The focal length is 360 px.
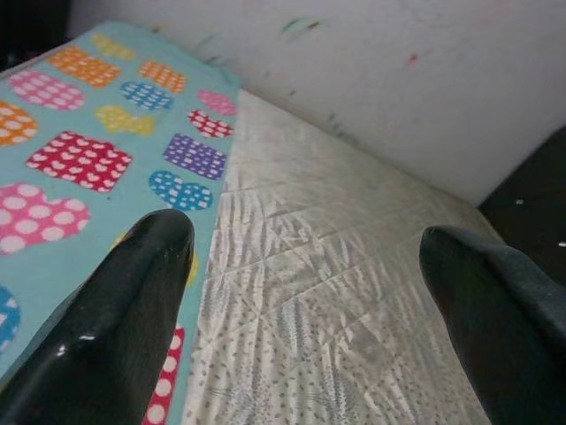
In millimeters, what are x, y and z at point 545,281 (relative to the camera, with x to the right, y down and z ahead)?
(48, 13, 67)

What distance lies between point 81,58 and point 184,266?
98.0 cm

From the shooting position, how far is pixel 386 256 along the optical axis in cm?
90.0

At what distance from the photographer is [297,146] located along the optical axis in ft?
3.76

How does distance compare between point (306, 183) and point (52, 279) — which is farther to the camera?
point (306, 183)

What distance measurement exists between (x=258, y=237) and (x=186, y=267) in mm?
611

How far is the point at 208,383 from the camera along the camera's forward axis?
17.51 inches

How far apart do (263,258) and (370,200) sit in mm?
549

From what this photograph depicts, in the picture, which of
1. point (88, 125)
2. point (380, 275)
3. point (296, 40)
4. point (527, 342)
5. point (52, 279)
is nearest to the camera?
point (527, 342)

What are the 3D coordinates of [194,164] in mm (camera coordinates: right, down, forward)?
(-202, -104, 778)

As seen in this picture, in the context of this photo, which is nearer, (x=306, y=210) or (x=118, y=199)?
(x=118, y=199)

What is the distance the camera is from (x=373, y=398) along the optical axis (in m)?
0.55

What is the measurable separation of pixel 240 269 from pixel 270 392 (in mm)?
206

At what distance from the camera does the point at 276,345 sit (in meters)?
0.54

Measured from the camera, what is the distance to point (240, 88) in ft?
4.13

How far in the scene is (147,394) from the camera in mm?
75

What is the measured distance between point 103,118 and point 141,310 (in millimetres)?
789

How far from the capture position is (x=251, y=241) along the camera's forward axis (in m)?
0.69

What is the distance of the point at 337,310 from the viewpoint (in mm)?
661

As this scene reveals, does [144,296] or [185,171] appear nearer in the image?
[144,296]

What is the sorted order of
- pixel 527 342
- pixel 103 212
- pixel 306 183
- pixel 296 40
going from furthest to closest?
pixel 296 40 > pixel 306 183 > pixel 103 212 > pixel 527 342

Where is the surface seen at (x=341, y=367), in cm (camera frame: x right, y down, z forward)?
(8.4, 24.1, 56.5)

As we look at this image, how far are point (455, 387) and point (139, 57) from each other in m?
1.10
